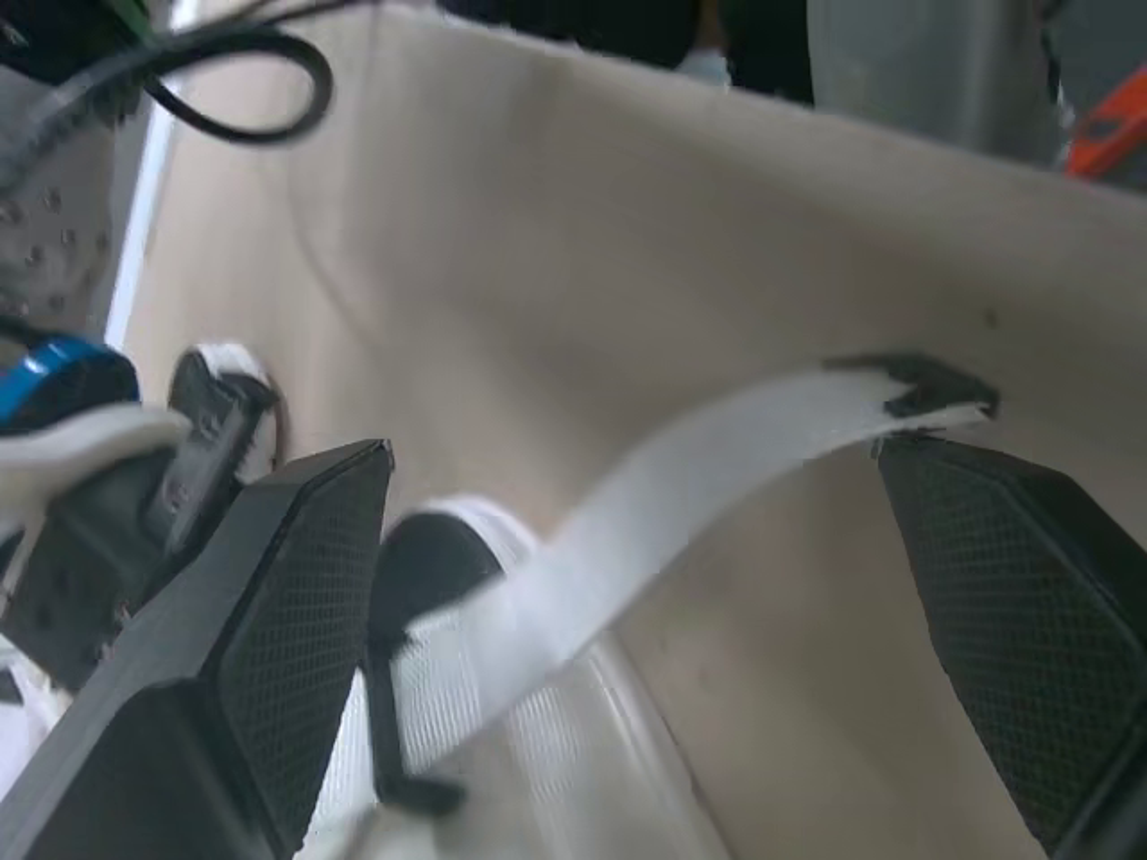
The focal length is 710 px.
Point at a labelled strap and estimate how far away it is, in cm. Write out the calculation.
Position in the image: (484, 653)
Edge pixels: (397, 690), (927, 359)
Span in pixels = sqrt((927 - 397)^2 + (690 - 359)^2) = 625 px
Real span: about 10.5 cm
Depth = focal length * real span / span in pixels = 710 * 10.5 / 625 = 11.9 cm
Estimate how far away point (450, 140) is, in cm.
23.1
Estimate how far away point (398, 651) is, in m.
0.13
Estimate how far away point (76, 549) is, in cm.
16.0
